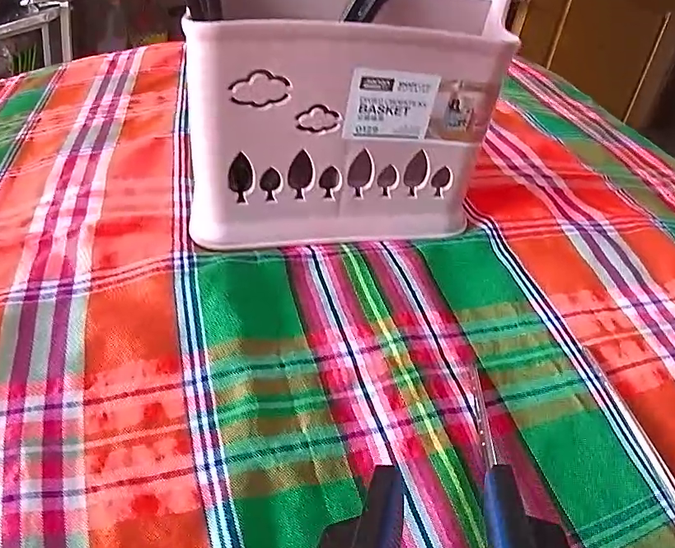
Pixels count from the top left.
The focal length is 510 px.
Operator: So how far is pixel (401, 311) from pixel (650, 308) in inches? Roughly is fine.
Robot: I get 6 in.
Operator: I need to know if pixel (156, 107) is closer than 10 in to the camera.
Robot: no
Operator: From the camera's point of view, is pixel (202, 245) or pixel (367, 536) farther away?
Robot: Probably pixel (202, 245).
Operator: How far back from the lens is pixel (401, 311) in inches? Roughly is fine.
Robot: Somewhere near 9 in.
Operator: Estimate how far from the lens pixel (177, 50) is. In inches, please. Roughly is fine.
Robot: Around 19 in.
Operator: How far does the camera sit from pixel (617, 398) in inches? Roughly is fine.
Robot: 7 in.
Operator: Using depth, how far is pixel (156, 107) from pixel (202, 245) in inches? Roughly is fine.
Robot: That's roughly 7 in.
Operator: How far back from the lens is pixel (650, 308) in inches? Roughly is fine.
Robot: About 9 in.
